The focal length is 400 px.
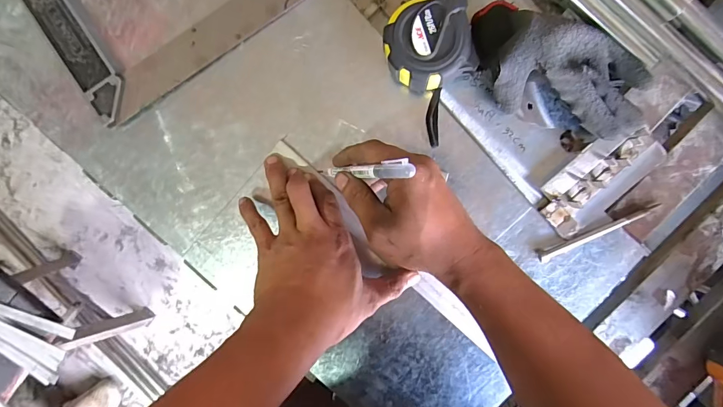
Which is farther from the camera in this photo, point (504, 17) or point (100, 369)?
point (100, 369)

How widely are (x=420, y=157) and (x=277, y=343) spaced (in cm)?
19.1

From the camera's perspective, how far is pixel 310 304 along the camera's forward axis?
343 mm

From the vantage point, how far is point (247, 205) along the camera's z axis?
0.421 meters

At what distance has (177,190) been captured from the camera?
45.8 centimetres

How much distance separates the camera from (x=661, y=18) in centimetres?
35.3

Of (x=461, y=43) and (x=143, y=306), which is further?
(x=143, y=306)

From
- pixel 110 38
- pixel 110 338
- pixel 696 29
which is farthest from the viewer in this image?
pixel 110 338

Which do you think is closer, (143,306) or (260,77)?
(260,77)

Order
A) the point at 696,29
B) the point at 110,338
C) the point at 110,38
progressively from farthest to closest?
the point at 110,338, the point at 110,38, the point at 696,29

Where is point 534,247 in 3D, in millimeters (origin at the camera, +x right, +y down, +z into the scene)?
(187, 47, 415)

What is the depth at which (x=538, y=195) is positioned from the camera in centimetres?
40.5

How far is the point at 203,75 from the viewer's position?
433 mm

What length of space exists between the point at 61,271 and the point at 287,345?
144.8 centimetres

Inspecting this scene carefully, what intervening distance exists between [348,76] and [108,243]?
52.85 inches

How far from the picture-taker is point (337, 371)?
0.453m

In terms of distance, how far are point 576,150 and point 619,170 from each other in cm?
4.9

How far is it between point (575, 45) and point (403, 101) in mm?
173

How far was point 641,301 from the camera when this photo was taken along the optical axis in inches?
16.04

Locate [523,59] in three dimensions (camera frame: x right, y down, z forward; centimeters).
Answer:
(14.6, -12.9, 33.9)

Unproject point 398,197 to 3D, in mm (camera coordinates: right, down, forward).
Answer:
(31, -5, 318)

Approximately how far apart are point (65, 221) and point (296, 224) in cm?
142.1

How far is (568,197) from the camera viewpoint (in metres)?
0.398
